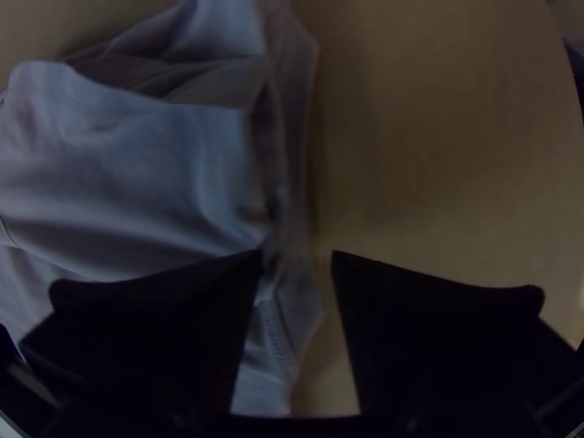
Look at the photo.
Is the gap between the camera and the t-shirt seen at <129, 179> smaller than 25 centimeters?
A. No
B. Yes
B. Yes
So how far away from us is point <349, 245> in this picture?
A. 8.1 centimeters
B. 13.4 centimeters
B. 13.4 centimeters
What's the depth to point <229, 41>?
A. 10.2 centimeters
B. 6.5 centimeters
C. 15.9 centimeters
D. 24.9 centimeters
A. 10.2 centimeters
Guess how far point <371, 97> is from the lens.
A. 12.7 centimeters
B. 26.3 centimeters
A. 12.7 centimeters
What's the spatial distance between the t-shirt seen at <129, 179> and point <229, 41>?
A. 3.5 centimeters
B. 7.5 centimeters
B. 7.5 centimeters
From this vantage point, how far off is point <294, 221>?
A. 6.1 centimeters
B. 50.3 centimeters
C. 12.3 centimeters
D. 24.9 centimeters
C. 12.3 centimeters
